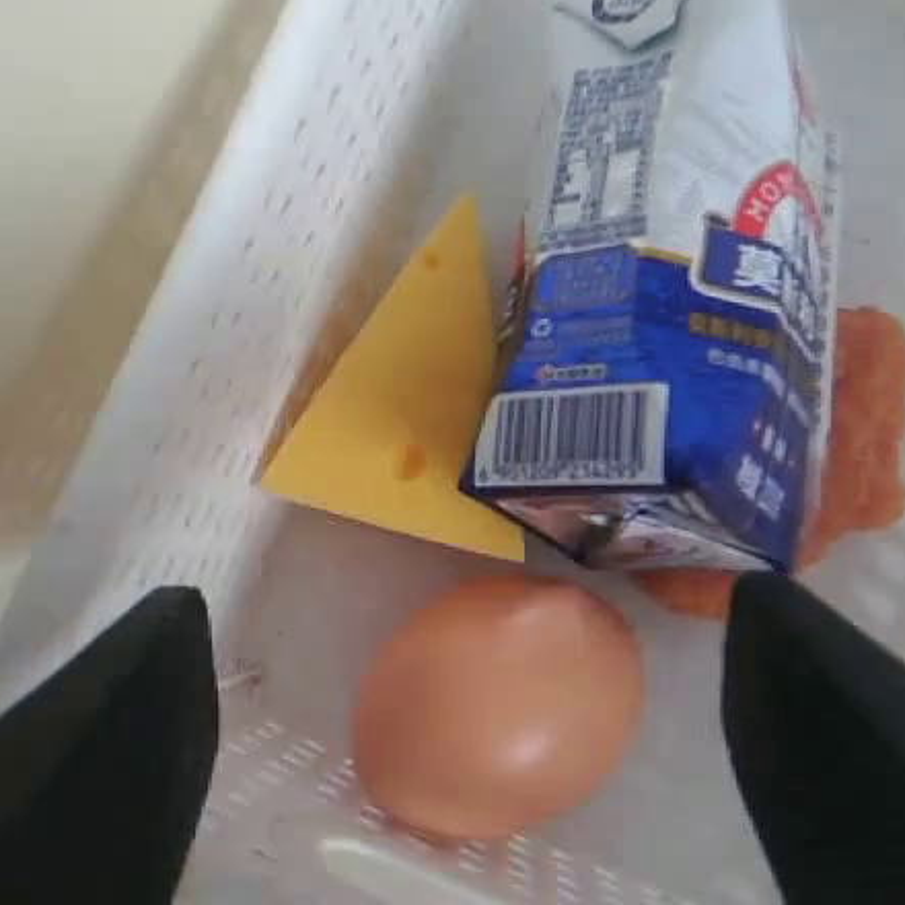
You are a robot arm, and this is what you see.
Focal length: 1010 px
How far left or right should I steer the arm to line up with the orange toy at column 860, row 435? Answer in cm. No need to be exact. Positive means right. 8
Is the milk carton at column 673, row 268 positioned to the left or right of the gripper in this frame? right
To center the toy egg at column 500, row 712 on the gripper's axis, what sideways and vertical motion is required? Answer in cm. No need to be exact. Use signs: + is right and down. 1, 4
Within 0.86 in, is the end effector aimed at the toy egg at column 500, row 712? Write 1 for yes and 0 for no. 0
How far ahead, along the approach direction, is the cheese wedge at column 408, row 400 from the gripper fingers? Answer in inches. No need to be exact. 3
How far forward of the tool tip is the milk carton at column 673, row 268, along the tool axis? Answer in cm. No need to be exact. 5
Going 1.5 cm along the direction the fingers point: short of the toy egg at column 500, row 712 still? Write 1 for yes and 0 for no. 1
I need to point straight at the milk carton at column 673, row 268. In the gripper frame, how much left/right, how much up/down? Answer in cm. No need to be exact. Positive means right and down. 3, -3
